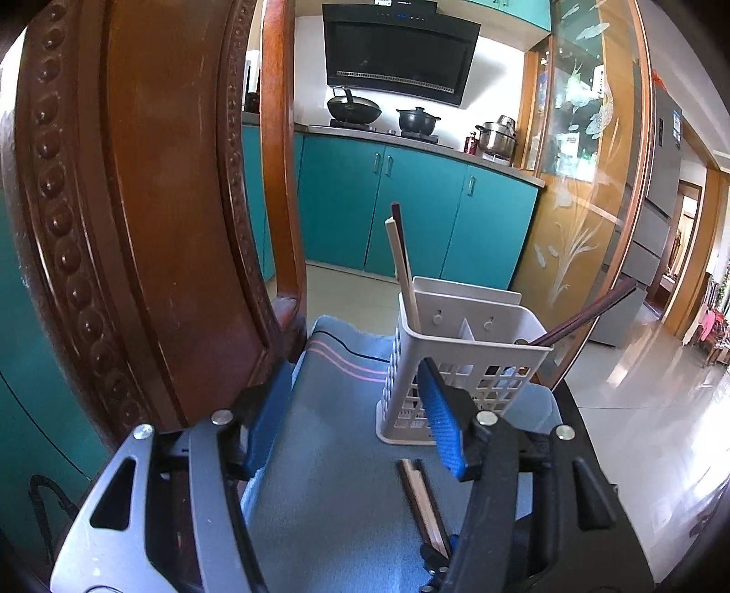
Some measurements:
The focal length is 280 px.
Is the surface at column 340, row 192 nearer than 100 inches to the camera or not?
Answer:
Yes
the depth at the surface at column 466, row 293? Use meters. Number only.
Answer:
0.272
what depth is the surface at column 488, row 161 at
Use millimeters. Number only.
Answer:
1199
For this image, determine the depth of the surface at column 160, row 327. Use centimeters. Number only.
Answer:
12.2
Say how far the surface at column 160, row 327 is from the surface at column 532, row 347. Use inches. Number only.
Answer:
10.7
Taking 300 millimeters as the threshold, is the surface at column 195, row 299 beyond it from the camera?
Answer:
No
